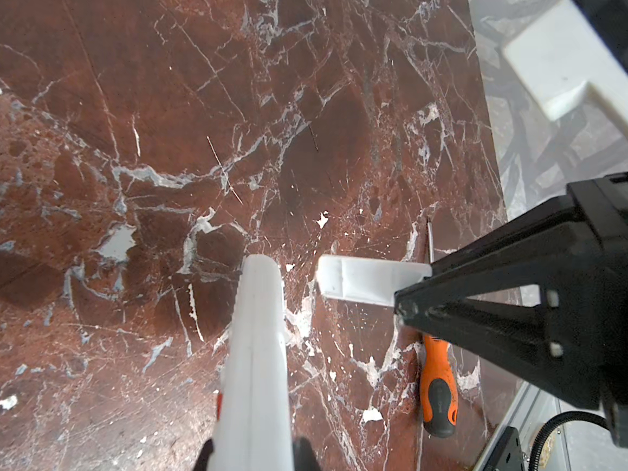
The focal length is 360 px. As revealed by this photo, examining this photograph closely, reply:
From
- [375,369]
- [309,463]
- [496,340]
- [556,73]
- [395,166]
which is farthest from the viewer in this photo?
[395,166]

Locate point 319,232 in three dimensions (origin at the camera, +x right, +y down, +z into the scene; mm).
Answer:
(2, -1, 284)

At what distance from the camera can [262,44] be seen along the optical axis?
26.0cm

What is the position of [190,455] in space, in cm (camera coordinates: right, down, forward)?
(-6.8, 11.3, 18.7)

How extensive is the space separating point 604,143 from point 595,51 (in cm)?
55.4

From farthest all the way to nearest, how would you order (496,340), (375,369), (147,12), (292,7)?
(375,369)
(292,7)
(147,12)
(496,340)

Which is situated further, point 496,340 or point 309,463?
point 496,340

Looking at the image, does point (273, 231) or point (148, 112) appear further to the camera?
point (273, 231)

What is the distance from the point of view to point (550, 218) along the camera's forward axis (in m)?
0.171

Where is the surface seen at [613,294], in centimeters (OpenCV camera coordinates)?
(10.0, 1.9, 14.1)

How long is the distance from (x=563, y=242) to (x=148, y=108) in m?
0.197

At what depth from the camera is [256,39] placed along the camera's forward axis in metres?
0.257

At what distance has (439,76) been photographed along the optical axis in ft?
1.539

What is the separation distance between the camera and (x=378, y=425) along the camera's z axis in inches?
12.41

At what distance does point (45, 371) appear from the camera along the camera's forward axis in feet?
0.465

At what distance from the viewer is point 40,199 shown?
0.486 ft

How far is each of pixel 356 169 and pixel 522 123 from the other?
42.2cm

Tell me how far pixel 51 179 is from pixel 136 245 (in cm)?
4.8

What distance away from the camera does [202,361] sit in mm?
199

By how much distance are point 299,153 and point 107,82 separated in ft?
0.455

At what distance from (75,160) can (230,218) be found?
91 millimetres

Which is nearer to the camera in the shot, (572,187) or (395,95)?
(572,187)

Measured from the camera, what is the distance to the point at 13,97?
14.5 centimetres
